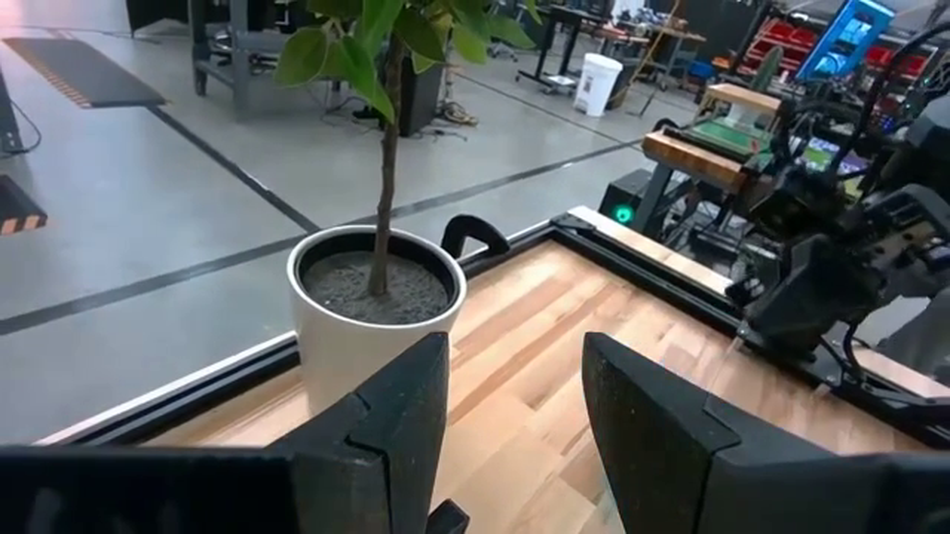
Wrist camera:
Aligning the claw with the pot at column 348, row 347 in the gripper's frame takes 97 millimetres to the left and 103 millimetres down.
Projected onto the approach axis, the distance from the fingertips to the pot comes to 188 millimetres.
